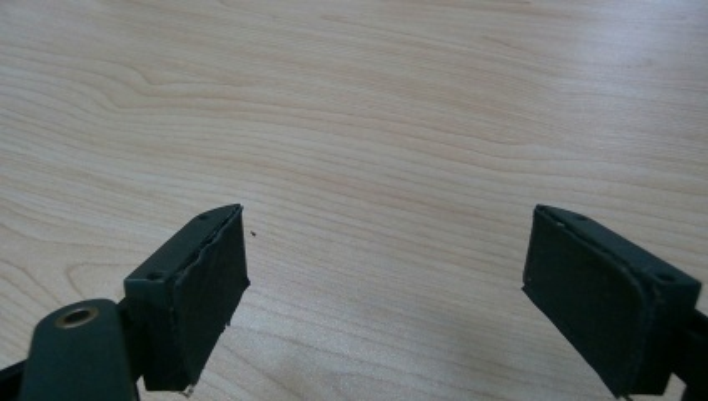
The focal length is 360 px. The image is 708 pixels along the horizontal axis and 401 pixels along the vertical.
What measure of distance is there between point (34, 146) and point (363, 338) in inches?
7.77

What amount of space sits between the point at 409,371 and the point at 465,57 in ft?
0.606

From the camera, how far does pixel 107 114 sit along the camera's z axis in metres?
0.202

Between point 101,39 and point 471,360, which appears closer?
point 471,360

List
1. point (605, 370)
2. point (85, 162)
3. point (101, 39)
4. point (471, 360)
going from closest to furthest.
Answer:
point (605, 370)
point (471, 360)
point (85, 162)
point (101, 39)

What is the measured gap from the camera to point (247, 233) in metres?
0.149

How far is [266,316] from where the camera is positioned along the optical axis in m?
0.127

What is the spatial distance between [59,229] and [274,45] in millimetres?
161

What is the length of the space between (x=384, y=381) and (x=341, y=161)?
0.317ft

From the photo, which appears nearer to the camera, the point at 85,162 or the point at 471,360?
the point at 471,360

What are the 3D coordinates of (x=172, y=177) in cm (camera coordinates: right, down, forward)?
(-8.4, -1.1, 16.9)

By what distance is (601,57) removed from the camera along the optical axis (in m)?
0.215

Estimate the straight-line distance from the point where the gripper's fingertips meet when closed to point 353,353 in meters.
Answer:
0.043

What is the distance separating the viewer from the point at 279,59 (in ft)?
0.749

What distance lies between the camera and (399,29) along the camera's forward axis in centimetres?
24.5

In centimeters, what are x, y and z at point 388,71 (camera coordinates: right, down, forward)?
(2.1, -7.8, 21.5)

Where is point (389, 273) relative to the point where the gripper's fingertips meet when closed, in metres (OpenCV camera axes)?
(0.005, 0.018, 0.022)

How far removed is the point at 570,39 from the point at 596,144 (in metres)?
0.098

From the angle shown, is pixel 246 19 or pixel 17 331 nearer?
pixel 17 331

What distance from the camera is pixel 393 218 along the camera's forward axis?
5.91 inches

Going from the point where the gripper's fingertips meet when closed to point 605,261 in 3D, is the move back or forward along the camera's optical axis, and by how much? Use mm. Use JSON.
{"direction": "back", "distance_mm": 44}

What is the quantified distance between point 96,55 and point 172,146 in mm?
124

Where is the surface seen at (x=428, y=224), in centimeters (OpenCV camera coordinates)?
(3.1, 0.9, 14.7)

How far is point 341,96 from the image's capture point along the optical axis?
202mm

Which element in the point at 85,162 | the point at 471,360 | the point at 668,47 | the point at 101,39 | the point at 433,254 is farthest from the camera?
the point at 101,39

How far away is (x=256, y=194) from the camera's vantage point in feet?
0.528

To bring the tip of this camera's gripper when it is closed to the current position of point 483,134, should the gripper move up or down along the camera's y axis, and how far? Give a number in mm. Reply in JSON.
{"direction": "up", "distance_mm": 41}
